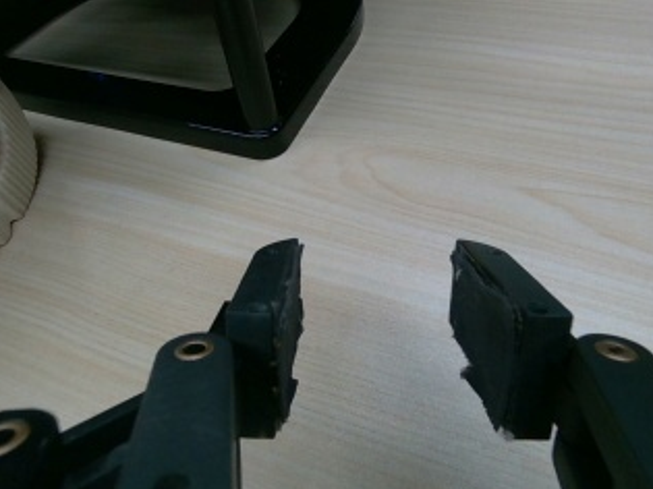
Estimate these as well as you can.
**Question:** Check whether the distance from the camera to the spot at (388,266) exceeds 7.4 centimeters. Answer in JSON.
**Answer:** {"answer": true}

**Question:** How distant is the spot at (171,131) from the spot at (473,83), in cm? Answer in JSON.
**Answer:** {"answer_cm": 16.2}

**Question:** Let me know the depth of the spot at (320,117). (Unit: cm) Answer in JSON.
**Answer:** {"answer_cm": 23.6}

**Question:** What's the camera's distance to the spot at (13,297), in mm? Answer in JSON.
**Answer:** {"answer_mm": 185}

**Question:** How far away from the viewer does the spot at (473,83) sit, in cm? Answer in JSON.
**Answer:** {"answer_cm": 24.2}

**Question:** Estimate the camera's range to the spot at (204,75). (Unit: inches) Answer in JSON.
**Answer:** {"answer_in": 10.6}

